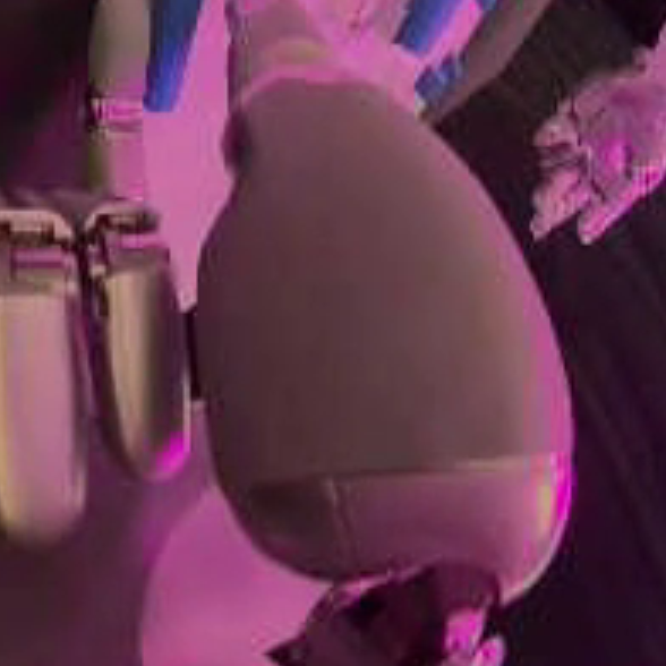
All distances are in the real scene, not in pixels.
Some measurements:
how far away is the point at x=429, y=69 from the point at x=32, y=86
About 308 mm.
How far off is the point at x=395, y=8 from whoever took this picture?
I'd say 202 mm.
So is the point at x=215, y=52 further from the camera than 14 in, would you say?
no
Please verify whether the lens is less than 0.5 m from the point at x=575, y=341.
no
